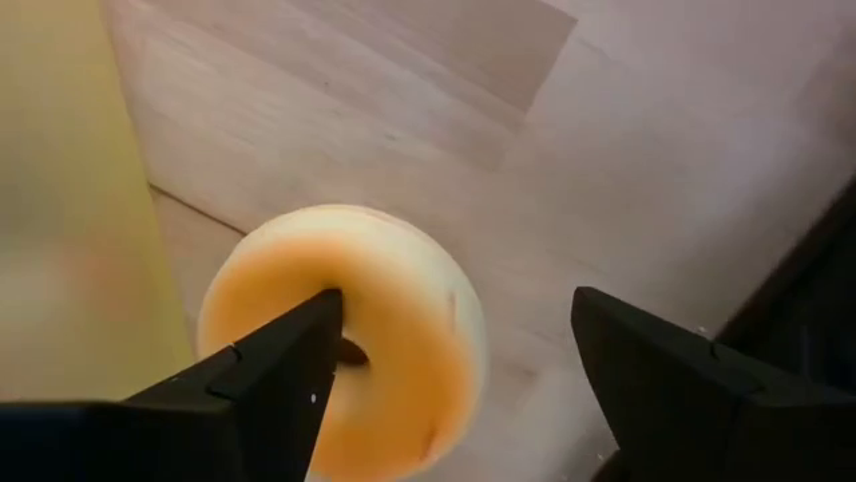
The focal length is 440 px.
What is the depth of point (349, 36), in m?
0.11
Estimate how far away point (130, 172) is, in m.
0.13
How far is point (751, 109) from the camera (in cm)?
10.8
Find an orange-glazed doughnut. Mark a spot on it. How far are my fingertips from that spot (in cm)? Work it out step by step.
Where the fingertips would meet: at (468, 314), depth ≈ 10.9 cm
Orange-glazed doughnut: at (403, 403), depth ≈ 11.9 cm
Ahead = object depth - fingertip depth = 11.9 - 10.9 = 1.0 cm
Right of the fingertips ≈ -1.7 cm
Down from the fingertips ≈ 2.6 cm
Total distance = √(ahead² + right² + down²) = √(1.0² + (-1.7)² + 2.6²) = 3.3 cm
